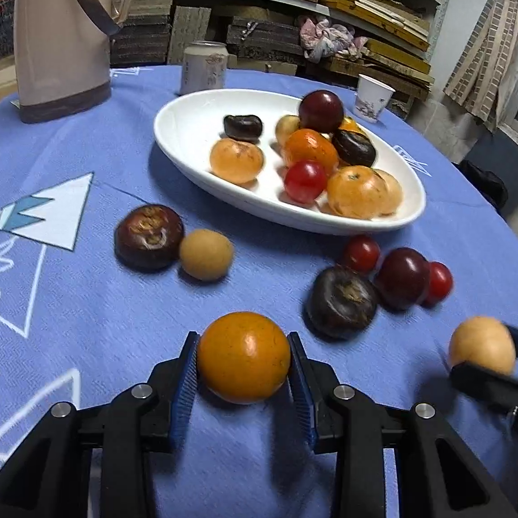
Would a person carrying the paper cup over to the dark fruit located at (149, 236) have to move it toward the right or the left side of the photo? left
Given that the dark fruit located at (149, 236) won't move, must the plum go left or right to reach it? left
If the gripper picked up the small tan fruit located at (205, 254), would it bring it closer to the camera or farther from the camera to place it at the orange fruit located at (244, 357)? closer
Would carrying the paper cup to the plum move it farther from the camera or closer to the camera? closer
